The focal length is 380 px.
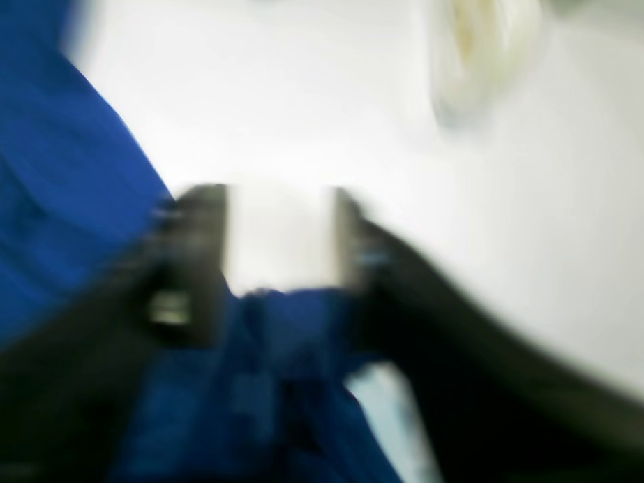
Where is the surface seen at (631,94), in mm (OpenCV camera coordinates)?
(204, -98, 279)

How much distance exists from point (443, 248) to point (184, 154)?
0.532ft

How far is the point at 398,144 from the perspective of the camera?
9.53 inches

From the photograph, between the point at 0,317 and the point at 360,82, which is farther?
the point at 360,82

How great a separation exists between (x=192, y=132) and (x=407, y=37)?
5.98 inches

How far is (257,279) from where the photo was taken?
0.21m

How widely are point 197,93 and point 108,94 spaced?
52 millimetres

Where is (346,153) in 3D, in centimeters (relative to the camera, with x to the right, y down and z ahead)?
(1.4, -5.3, 23.5)

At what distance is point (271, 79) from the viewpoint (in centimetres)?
23.4

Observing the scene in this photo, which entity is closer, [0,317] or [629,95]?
[0,317]

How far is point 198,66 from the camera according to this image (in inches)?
8.92

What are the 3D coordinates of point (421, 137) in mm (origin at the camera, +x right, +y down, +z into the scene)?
(60, -64, 246)

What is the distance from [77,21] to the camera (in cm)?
21.7

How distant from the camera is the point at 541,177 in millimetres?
256

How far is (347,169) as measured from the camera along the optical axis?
233 millimetres

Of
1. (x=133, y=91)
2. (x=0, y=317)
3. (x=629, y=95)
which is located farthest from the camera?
(x=629, y=95)

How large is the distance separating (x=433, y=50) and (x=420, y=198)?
0.10 m

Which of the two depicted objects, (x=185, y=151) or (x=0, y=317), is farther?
(x=185, y=151)

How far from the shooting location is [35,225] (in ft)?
0.58

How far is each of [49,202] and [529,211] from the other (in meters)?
0.27

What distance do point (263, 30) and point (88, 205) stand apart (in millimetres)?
151

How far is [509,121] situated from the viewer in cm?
25.9

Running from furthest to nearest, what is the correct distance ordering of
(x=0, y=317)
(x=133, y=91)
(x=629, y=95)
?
(x=629, y=95) > (x=133, y=91) > (x=0, y=317)
